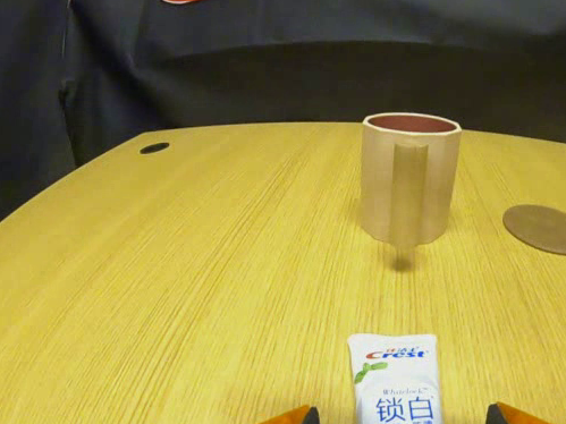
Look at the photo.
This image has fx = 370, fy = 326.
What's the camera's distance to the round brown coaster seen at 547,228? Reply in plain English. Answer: Its depth is about 24.7 cm.
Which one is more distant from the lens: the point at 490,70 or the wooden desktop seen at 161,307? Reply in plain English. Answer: It would be the point at 490,70.
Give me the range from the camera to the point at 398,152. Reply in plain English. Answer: That's 20.6 cm.
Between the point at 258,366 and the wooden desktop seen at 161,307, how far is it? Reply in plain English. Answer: The distance is about 8.8 cm.
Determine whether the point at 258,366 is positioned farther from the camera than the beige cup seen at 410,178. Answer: no
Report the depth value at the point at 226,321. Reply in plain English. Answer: 20.8 cm from the camera.
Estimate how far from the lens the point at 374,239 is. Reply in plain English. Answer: Depth: 26.6 cm.
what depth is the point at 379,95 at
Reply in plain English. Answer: Roughly 59.3 cm.
